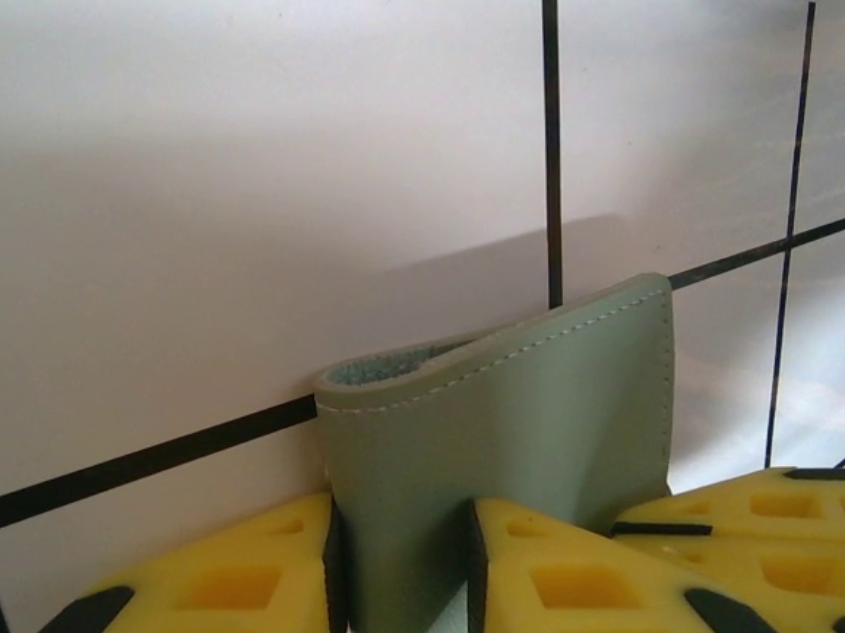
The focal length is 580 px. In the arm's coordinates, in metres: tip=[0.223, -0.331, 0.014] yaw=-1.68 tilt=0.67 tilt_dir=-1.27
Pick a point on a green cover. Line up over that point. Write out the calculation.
Green cover: at (543, 412)
Where the gripper would land: (407, 525)
Gap right in the image ≈ 0.022 m
Gap up in the image ≈ 0.017 m
Image right, in the arm's axes = (cos(yaw), sin(yaw)) = (cos(-1.68), sin(-1.68)) = (-0.109, -0.994)
Image up, in the arm's axes = (-sin(yaw), cos(yaw)) = (0.994, -0.109)
Move = gap right × image right + gap up × image up = 0.022 × (-0.109, -0.994) + 0.017 × (0.994, -0.109) = (0.014, -0.024) m
Goal = tip + move = (0.223, -0.331) + (0.014, -0.024) = (0.237, -0.355) m
Length of the move = √(0.014² + (-0.024)²) = 0.028 m
Lined up to begin with (within 0.02 m)? 0.028 ≥ 0.02, so no
